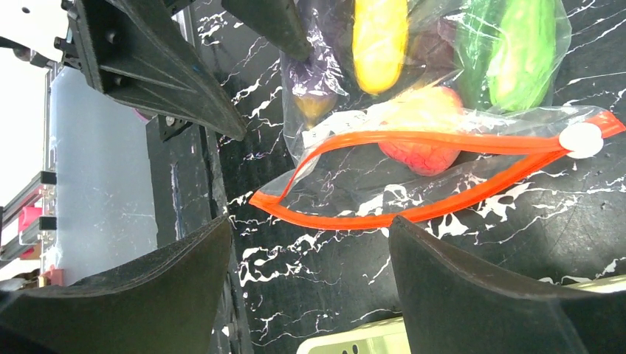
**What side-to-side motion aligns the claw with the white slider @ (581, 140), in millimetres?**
136 millimetres right

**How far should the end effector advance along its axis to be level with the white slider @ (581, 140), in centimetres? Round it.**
3 centimetres

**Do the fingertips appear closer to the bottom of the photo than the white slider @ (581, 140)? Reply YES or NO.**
YES

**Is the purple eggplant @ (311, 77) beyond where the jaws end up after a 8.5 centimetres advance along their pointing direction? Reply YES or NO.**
YES

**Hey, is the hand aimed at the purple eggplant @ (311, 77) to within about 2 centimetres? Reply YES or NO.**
NO

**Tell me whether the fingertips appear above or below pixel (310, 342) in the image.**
above

